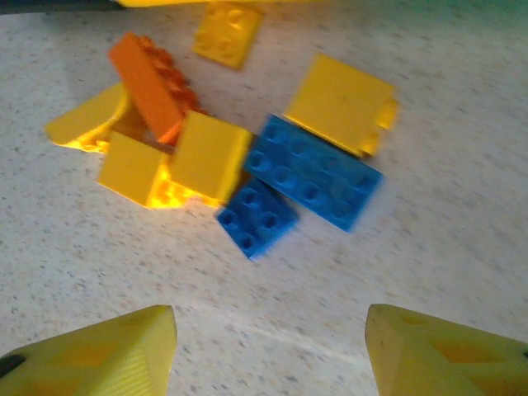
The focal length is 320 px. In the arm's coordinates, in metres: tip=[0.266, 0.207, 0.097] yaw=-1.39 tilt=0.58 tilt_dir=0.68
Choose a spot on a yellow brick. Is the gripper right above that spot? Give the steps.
Yellow brick: pixel (341, 103)
Where the gripper would land: (317, 271)
Offset right in the image: about 0.017 m
Offset up in the image: about 0.078 m
Image right, in the arm's axes = (cos(yaw), sin(yaw)) = (cos(-1.39), sin(-1.39)) = (0.180, -0.984)
Image up, in the arm's axes = (-sin(yaw), cos(yaw)) = (0.984, 0.180)
Move = offset right * image right + offset up * image up = 0.017 * (0.180, -0.984) + 0.078 * (0.984, 0.180) = (0.080, -0.003) m
Target = tip + move = (0.266, 0.207) + (0.080, -0.003) = (0.346, 0.204) m
Length of the move = sqrt(0.080^2 + (-0.003)^2) = 0.080 m
Lined up (within 0.02 m)? 0.080 >= 0.02, so no
